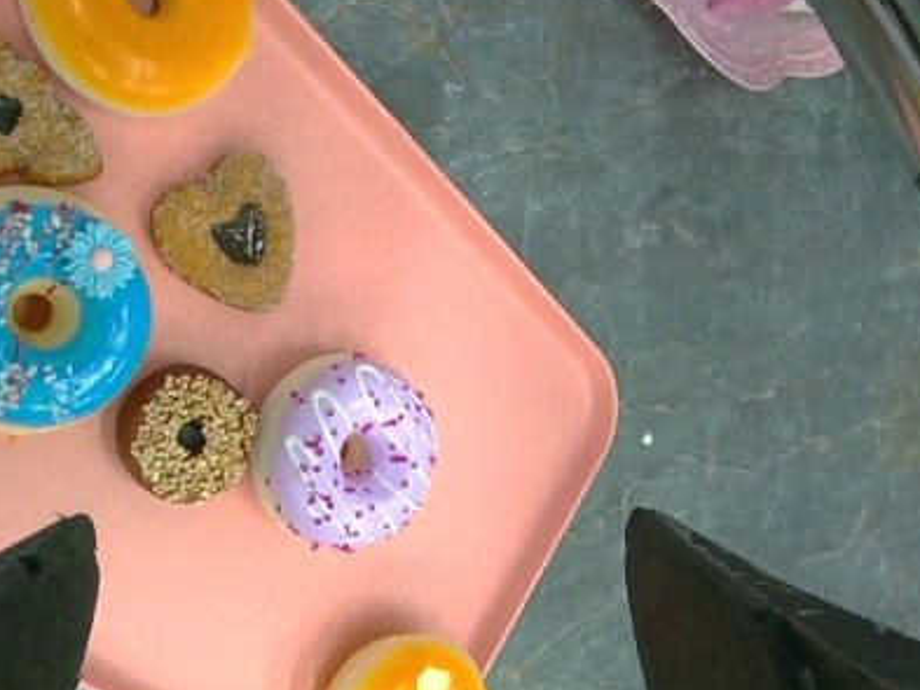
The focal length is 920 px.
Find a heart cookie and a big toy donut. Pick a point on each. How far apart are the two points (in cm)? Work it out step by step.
Heart cookie: at (223, 228), depth ≈ 29.7 cm
Big toy donut: at (342, 450), depth ≈ 32.4 cm
Difference across the image ≈ 8.2 cm
Depth difference = 32.4 - 29.7 = 2.7 cm
Distance = sqrt(difference across the image^2 + depth difference^2) = sqrt(8.2^2 + 2.7^2) = 8.6 cm
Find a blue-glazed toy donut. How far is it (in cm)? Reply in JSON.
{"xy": [24, 305], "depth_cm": 26.4}
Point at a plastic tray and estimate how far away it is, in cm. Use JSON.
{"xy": [223, 632], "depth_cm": 32.7}
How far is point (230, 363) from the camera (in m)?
0.317
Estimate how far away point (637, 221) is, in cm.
42.8
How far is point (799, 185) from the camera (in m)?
0.498
